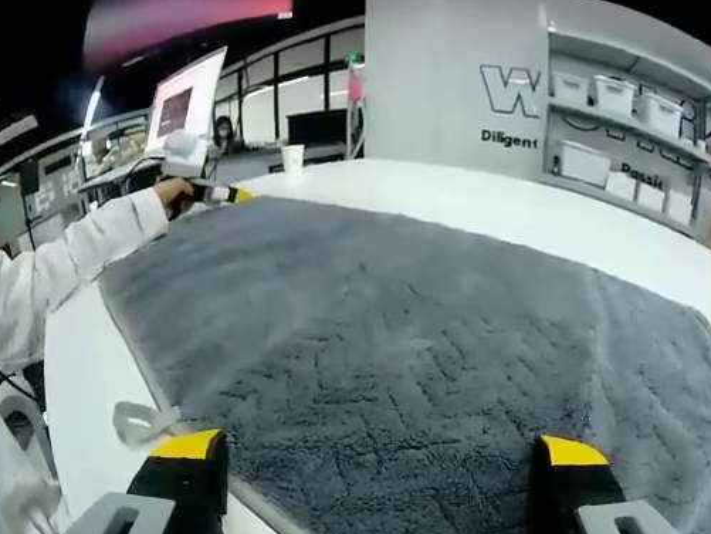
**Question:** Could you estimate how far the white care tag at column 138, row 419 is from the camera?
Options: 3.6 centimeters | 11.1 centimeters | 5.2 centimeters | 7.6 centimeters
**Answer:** 11.1 centimeters

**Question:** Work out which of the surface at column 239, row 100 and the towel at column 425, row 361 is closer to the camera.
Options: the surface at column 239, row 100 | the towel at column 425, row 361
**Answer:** the towel at column 425, row 361

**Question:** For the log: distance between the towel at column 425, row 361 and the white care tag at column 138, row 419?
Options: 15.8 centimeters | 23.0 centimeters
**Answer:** 15.8 centimeters

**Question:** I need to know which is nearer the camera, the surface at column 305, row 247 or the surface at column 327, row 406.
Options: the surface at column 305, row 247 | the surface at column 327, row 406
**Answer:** the surface at column 327, row 406

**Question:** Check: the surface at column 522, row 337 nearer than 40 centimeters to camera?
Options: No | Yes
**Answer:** Yes

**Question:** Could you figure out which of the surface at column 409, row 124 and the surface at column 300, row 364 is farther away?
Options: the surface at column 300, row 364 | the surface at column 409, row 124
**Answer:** the surface at column 409, row 124

